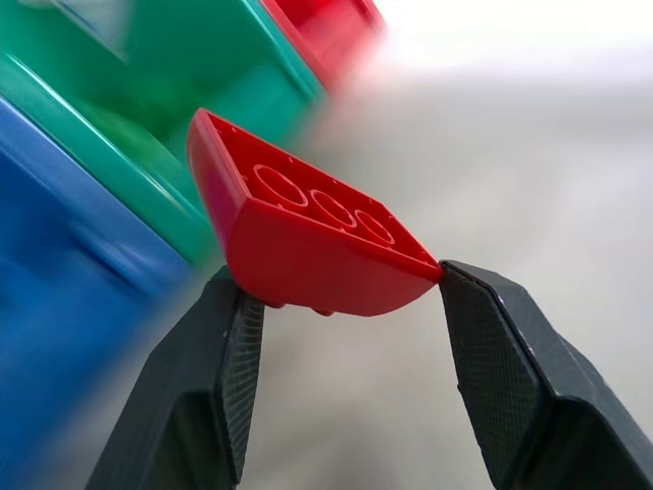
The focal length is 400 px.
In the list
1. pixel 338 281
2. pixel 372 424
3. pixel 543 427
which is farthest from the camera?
pixel 372 424

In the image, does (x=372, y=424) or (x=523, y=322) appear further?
(x=372, y=424)

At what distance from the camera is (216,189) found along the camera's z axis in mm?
71

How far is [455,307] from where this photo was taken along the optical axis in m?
0.091

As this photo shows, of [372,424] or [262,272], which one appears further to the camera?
[372,424]

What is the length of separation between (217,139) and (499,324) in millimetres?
63

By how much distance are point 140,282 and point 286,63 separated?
0.117 meters

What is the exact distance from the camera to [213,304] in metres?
0.074

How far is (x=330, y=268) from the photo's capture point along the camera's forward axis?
0.076 metres

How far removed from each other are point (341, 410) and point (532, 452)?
0.051m

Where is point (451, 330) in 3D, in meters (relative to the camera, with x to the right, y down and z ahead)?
(0.029, 0.020, 0.094)

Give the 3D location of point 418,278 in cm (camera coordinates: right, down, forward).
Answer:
(2.1, 0.7, 9.2)

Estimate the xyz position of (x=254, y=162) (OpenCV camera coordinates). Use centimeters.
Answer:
(-1.6, -1.9, 8.9)

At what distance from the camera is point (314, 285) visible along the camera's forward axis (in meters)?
0.078

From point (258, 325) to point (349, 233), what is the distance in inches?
1.05

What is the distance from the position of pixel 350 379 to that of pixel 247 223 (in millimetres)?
61

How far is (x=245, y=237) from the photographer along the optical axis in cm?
6.5

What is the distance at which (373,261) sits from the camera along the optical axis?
0.080 m

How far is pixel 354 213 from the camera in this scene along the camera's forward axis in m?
0.095

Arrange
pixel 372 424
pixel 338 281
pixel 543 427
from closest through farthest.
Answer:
pixel 543 427
pixel 338 281
pixel 372 424

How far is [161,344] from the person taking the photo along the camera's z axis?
66 mm

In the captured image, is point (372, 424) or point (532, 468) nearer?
point (532, 468)
